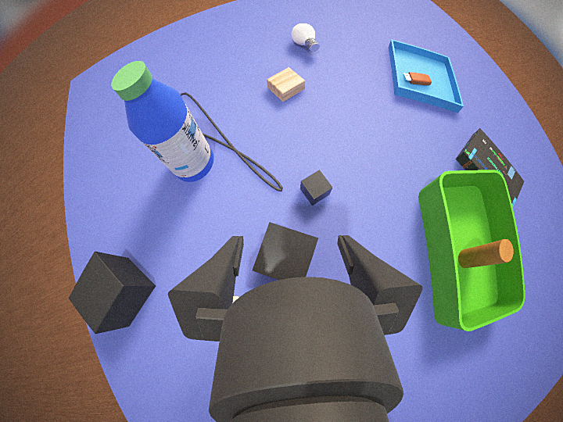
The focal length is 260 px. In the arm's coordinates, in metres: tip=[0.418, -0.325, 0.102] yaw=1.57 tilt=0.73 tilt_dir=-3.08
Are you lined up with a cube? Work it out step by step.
Cube: at (285, 253)
Going straight down, the gripper lands at: (290, 250)
Offset right in the image ≈ -0.005 m
Offset up in the image ≈ -0.002 m
Image right, in the arm's axes = (cos(yaw), sin(yaw)) = (cos(1.57), sin(1.57)) = (0.001, 1.000)
Image up, in the arm's axes = (-sin(yaw), cos(yaw)) = (-1.000, 0.001)
Move = offset right × image right + offset up × image up = -0.005 × (0.001, 1.000) + (-0.002) × (-1.000, 0.001) = (0.002, -0.005) m
Target = tip + move = (0.418, -0.325) + (0.002, -0.005) = (0.420, -0.330) m
Distance to move = √(0.002² + (-0.005)²) = 0.005 m
Lined up (within 0.02 m)? 0.005 < 0.02, so yes
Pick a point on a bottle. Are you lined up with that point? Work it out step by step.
Bottle: at (163, 123)
Going straight down, the gripper lands at: (290, 250)
Offset right in the image ≈ -0.100 m
Offset up in the image ≈ 0.094 m
Image right, in the arm's axes = (cos(yaw), sin(yaw)) = (cos(1.57), sin(1.57)) = (0.001, 1.000)
Image up, in the arm's axes = (-sin(yaw), cos(yaw)) = (-1.000, 0.001)
Move = offset right × image right + offset up × image up = -0.100 × (0.001, 1.000) + 0.094 × (-1.000, 0.001) = (-0.094, -0.100) m
Target = tip + move = (0.418, -0.325) + (-0.094, -0.100) = (0.324, -0.425) m
Distance to move = √((-0.094)² + (-0.100)²) = 0.137 m
Lined up (within 0.02 m)? 0.137 ≥ 0.02, so no
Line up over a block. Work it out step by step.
Block: at (285, 84)
Going straight down, the gripper lands at: (290, 250)
Offset right in the image ≈ -0.001 m
Offset up in the image ≈ 0.210 m
Image right, in the arm's axes = (cos(yaw), sin(yaw)) = (cos(1.57), sin(1.57)) = (0.001, 1.000)
Image up, in the arm's axes = (-sin(yaw), cos(yaw)) = (-1.000, 0.001)
Move = offset right × image right + offset up × image up = -0.001 × (0.001, 1.000) + 0.210 × (-1.000, 0.001) = (-0.210, -0.001) m
Target = tip + move = (0.418, -0.325) + (-0.210, -0.001) = (0.208, -0.326) m
Distance to move = √((-0.210)² + (-0.001)²) = 0.210 m
Lined up already (within 0.02 m)? 0.210 ≥ 0.02, so no
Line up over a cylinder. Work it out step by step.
Cylinder: at (486, 254)
Going straight down, the gripper lands at: (290, 250)
Offset right in the image ≈ 0.200 m
Offset up in the image ≈ -0.017 m
Image right, in the arm's axes = (cos(yaw), sin(yaw)) = (cos(1.57), sin(1.57)) = (0.001, 1.000)
Image up, in the arm's axes = (-sin(yaw), cos(yaw)) = (-1.000, 0.001)
Move = offset right × image right + offset up × image up = 0.200 × (0.001, 1.000) + (-0.017) × (-1.000, 0.001) = (0.017, 0.200) m
Target = tip + move = (0.418, -0.325) + (0.017, 0.200) = (0.435, -0.125) m
Distance to move = √(0.017² + 0.200²) = 0.201 m
Lined up already (within 0.02 m)? 0.201 ≥ 0.02, so no
